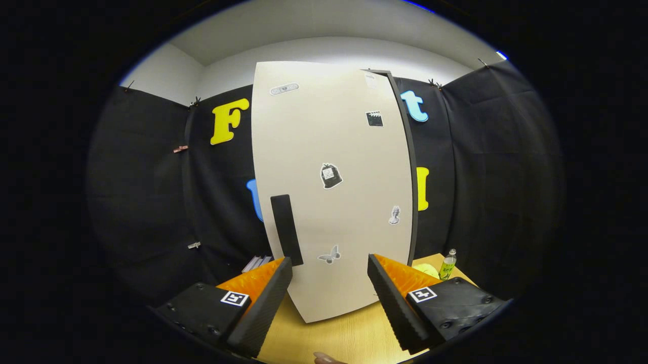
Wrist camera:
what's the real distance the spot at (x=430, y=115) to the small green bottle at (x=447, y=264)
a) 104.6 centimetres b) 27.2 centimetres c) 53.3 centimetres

a

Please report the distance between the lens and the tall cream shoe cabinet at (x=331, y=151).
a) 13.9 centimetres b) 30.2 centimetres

b

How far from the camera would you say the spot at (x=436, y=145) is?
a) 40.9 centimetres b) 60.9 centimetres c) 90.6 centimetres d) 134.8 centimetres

c

